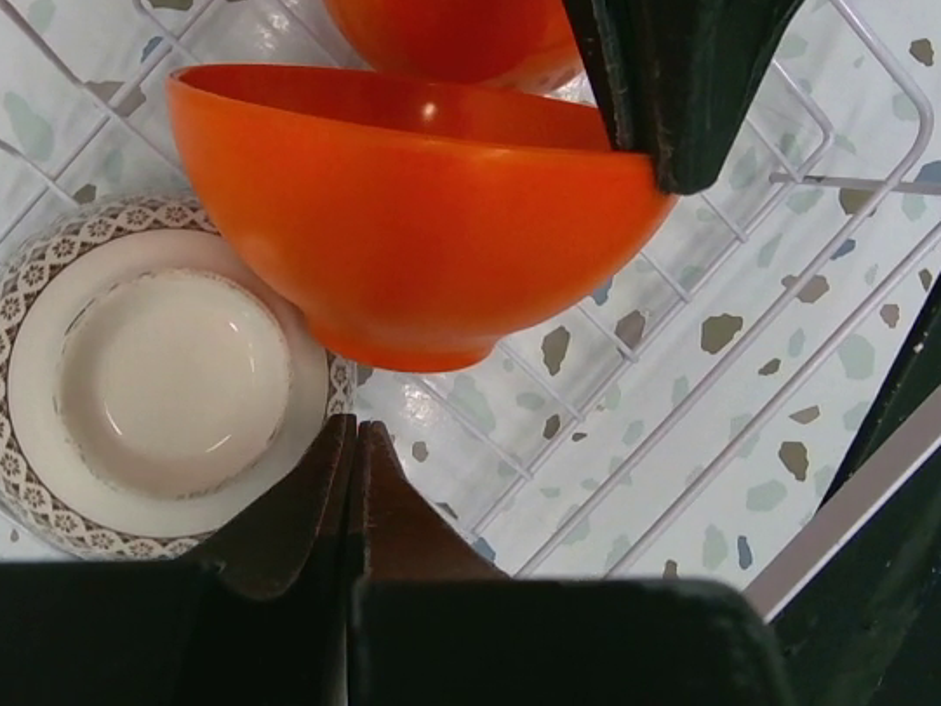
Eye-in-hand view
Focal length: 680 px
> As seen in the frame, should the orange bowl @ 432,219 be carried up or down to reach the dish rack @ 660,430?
down
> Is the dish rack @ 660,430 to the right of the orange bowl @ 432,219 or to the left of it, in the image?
right
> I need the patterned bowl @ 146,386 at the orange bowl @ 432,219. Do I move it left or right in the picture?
right
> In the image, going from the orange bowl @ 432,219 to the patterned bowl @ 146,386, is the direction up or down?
down
